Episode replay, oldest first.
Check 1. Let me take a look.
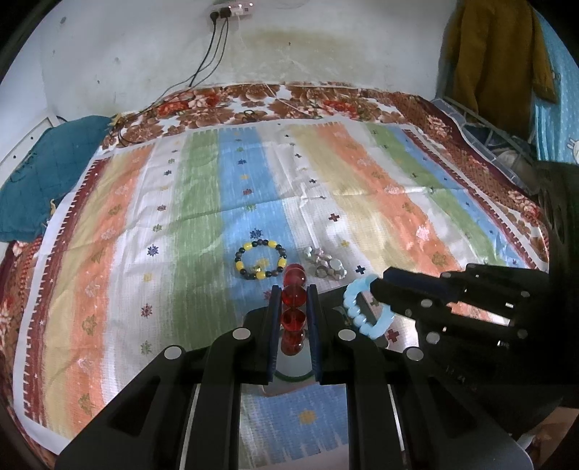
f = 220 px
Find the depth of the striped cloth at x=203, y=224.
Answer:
383mm
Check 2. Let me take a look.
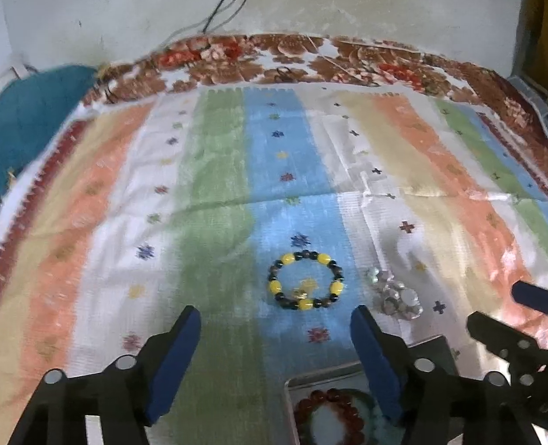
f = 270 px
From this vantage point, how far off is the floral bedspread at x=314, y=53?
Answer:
725mm
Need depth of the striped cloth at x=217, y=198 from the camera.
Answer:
367mm
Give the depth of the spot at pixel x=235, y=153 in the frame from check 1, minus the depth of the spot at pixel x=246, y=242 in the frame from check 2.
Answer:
217mm
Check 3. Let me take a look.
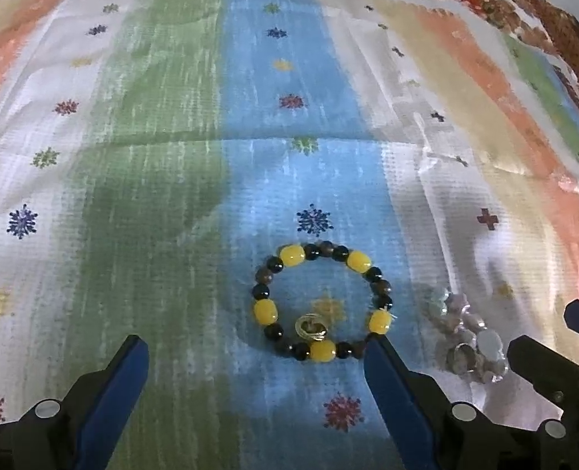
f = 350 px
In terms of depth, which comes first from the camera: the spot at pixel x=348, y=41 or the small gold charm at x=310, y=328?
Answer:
The small gold charm at x=310, y=328
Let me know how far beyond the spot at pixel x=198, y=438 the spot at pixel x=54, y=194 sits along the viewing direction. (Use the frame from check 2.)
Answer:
213mm
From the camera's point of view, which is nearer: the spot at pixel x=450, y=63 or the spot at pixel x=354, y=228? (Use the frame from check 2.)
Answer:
The spot at pixel x=354, y=228
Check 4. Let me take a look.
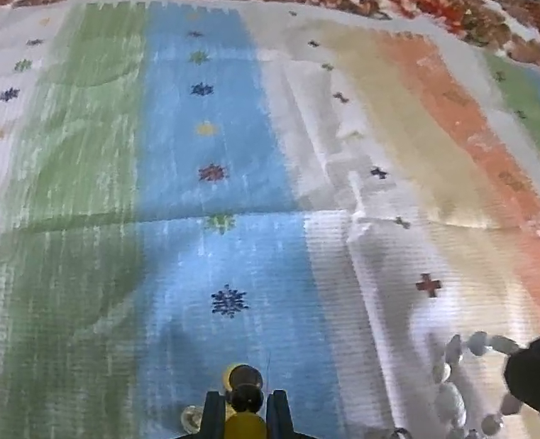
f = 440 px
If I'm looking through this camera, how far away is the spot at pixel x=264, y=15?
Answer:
564mm
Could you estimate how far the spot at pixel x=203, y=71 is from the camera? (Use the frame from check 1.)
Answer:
676mm
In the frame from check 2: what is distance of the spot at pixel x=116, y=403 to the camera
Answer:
52mm
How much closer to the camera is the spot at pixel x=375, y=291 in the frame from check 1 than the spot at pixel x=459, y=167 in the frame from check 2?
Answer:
296mm
